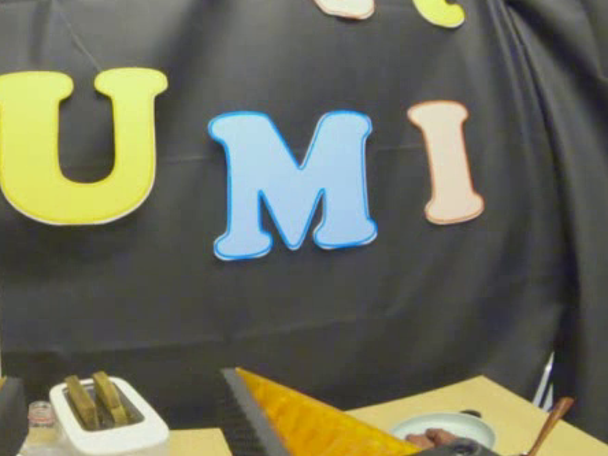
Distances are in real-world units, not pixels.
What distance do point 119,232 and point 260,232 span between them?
0.929ft

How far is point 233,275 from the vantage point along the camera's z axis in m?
0.875

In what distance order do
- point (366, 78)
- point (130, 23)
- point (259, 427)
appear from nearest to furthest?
point (259, 427) < point (130, 23) < point (366, 78)

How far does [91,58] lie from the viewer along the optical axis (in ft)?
2.413

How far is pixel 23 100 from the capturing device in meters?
0.675

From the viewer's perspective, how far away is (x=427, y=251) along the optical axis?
3.455ft

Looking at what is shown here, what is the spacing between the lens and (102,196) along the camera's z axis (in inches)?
29.73

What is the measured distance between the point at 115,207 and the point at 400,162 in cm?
65.4

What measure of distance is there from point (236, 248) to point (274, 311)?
0.578 ft

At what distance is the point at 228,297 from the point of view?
873 millimetres

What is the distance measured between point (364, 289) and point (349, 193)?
9.54 inches

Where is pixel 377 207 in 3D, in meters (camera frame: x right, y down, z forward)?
(0.170, -0.048, 0.997)

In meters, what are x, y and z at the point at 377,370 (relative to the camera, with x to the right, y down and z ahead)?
(0.207, 0.385, 1.026)

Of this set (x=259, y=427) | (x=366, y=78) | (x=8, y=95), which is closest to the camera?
(x=259, y=427)

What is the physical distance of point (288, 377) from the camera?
3.083 ft

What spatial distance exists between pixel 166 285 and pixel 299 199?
1.101ft

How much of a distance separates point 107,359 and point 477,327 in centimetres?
94.7

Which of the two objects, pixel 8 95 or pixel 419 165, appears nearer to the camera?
pixel 8 95

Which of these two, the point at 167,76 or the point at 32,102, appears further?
the point at 167,76

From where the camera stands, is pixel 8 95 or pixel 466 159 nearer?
pixel 8 95

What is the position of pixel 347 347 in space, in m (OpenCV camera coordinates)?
(0.118, 0.305, 0.987)

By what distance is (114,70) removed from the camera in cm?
75.2

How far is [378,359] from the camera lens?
102.4 centimetres
